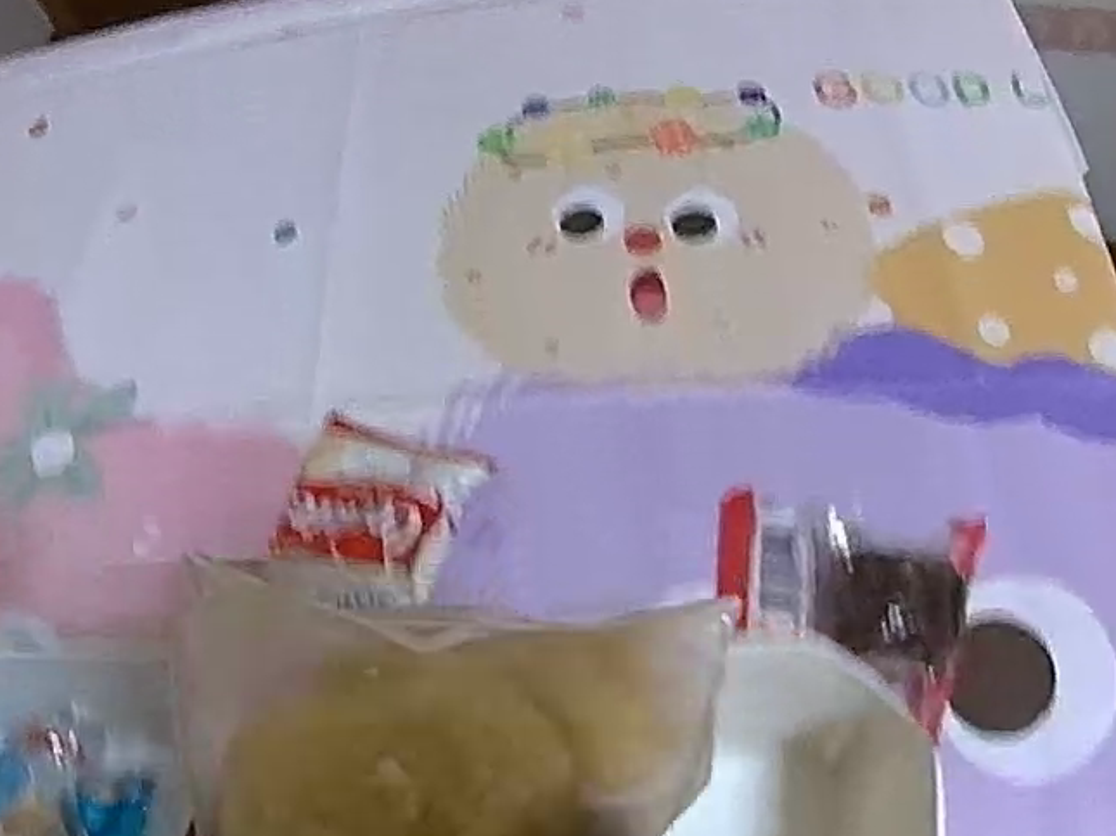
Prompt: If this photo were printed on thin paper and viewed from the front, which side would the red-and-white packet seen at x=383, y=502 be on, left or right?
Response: left

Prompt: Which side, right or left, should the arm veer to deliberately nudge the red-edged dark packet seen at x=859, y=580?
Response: right

